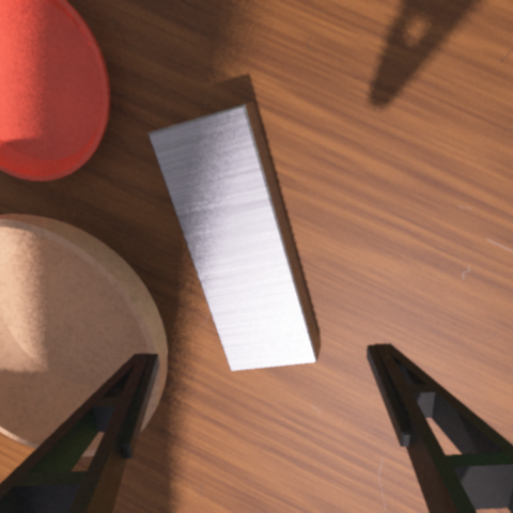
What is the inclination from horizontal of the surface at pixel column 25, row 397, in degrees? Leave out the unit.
58
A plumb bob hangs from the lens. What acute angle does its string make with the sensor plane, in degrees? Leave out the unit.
63
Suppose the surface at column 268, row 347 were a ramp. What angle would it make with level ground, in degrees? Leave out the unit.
0
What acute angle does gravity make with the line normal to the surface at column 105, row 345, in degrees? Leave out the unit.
0
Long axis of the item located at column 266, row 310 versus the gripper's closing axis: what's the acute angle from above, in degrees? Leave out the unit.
76
